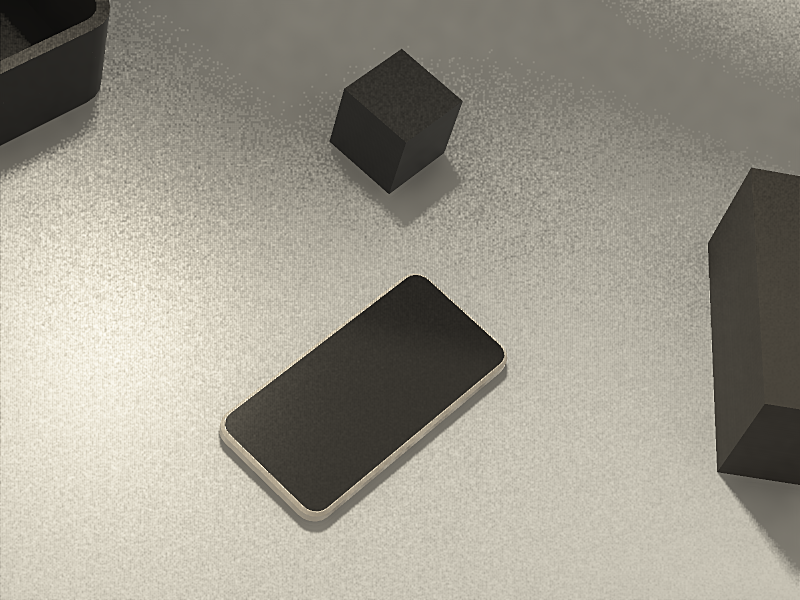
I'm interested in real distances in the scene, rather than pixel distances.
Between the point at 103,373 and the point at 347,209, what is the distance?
0.167 metres

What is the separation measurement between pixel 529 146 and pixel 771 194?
0.146m

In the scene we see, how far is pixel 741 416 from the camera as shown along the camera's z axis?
970 mm

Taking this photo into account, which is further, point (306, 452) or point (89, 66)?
point (89, 66)

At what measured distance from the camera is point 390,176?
104.1 centimetres

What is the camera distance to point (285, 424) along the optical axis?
0.949m

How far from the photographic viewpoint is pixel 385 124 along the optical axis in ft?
3.340

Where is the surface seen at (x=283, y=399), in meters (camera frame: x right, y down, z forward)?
(-0.057, 0.049, 0.957)

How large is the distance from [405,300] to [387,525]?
126mm

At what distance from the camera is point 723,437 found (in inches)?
39.11

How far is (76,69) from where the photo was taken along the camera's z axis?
1012 millimetres

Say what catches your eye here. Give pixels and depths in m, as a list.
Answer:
- block [395, 120]: 1.021 m

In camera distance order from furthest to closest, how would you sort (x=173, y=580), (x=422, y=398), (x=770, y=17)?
1. (x=770, y=17)
2. (x=422, y=398)
3. (x=173, y=580)

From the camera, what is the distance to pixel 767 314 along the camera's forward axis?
38.15 inches

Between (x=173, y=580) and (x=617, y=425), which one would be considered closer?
(x=173, y=580)

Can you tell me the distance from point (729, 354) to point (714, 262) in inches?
2.81

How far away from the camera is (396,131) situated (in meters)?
1.017

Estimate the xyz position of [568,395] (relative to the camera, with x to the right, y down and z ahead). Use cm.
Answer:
(8.6, 4.9, 100.2)
